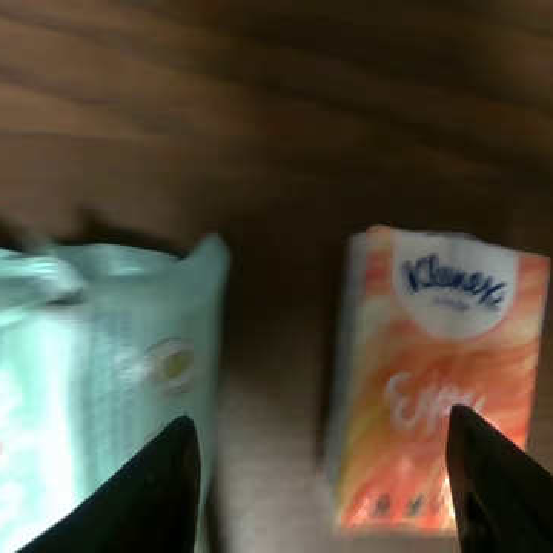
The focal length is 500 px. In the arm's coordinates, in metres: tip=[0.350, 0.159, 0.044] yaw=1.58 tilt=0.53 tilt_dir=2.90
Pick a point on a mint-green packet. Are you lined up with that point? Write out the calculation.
Mint-green packet: at (48, 347)
Spot straight below the gripper: (286, 408)
Offset right in the picture ≈ -0.056 m
Offset up in the picture ≈ 0.020 m
Picture right, in the arm's axes = (cos(yaw), sin(yaw)) = (cos(1.58), sin(1.58)) = (-0.009, 1.000)
Picture up, in the arm's axes = (-sin(yaw), cos(yaw)) = (-1.000, -0.009)
Move = offset right * picture right + offset up * picture up = -0.056 * (-0.009, 1.000) + 0.020 * (-1.000, -0.009) = (-0.019, -0.056) m
Target = tip + move = (0.350, 0.159) + (-0.019, -0.056) = (0.331, 0.103) m
Distance to move = sqrt((-0.019)^2 + (-0.056)^2) = 0.059 m
Lined up (within 0.02 m)? 0.059 >= 0.02, so no
